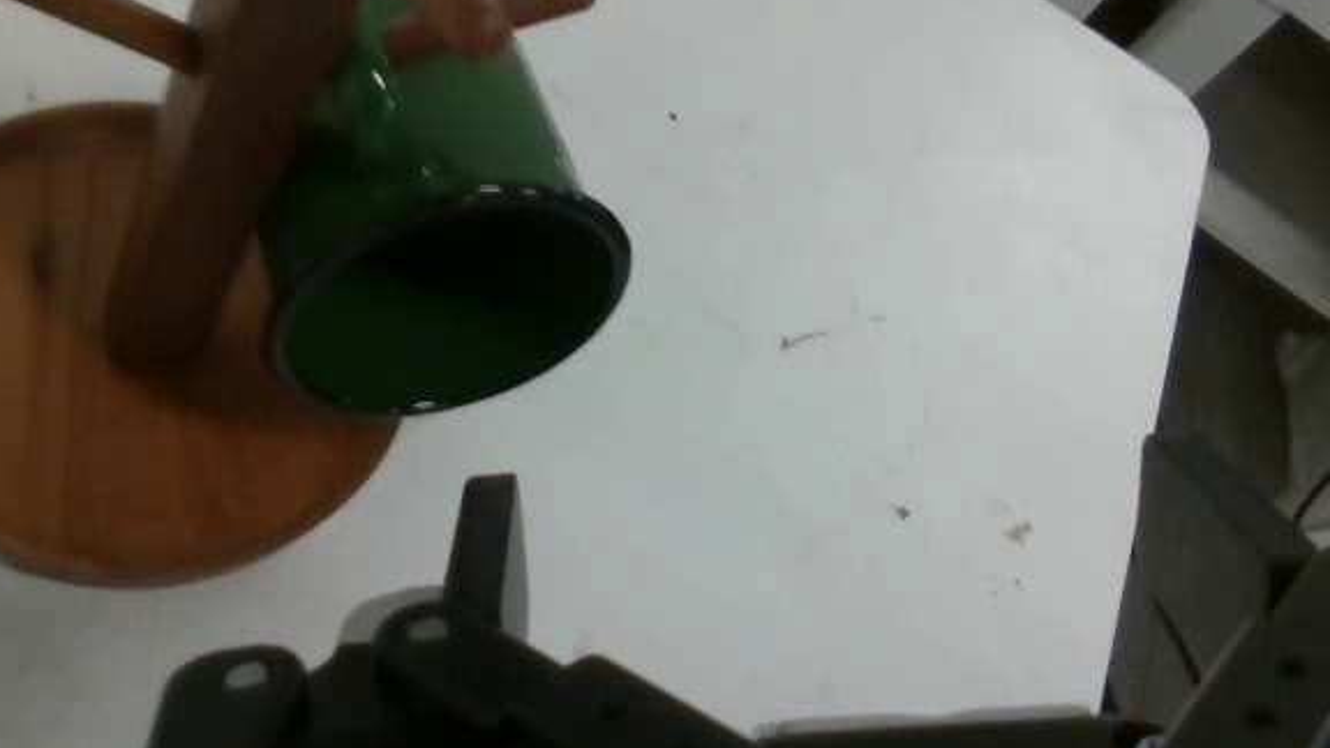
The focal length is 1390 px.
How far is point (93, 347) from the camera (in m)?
0.381
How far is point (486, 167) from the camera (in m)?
0.318
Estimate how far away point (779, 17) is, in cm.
59.4
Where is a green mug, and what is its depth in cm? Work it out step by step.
Pixel: (439, 252)
Edges: (369, 411), (528, 70)
Size in pixels = √((528 - 369)² + (411 - 70)²) = 376 px
Actual size ≈ 9.7 cm
Distance from the camera = focal length × actual size / size in pixels = 1390 × 9.7 / 376 = 35.9 cm
